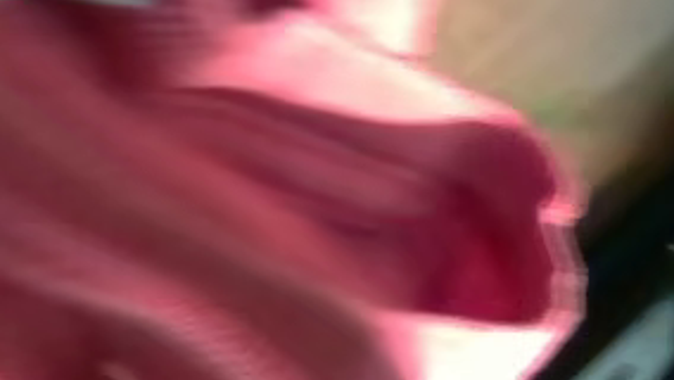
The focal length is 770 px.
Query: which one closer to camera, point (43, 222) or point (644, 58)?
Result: Point (43, 222) is the nearer one.
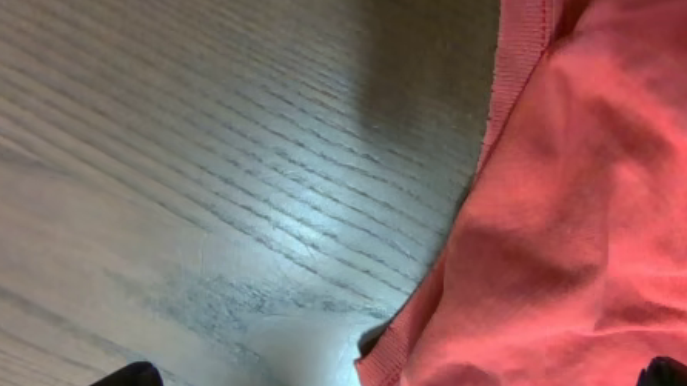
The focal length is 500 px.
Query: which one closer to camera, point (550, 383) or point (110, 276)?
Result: Point (550, 383) is the nearer one.
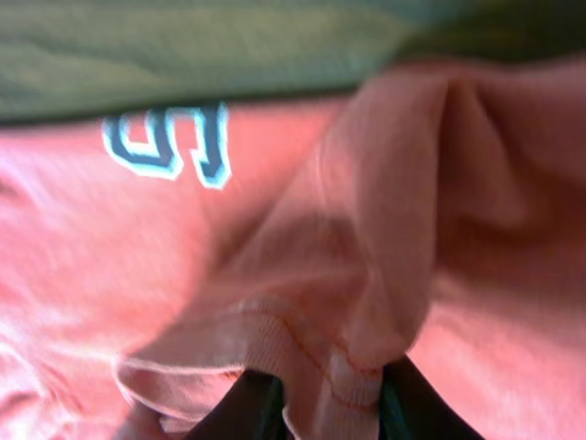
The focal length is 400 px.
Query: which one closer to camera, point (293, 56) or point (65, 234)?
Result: Point (293, 56) is the nearer one.
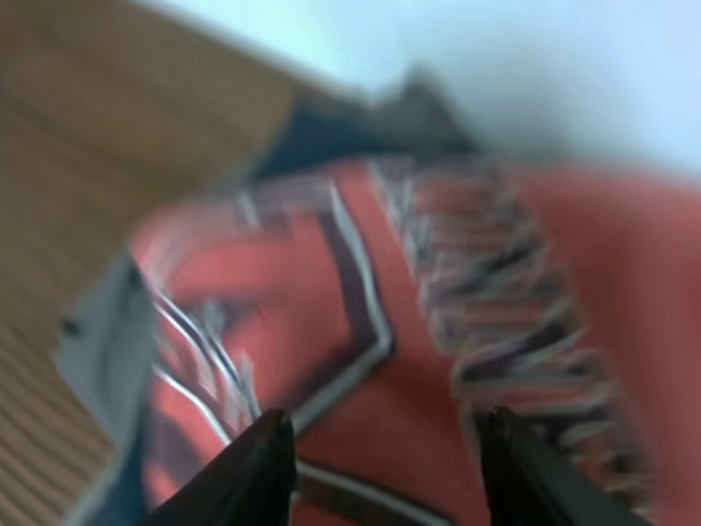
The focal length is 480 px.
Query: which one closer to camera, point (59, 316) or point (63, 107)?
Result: Point (59, 316) is the nearer one.
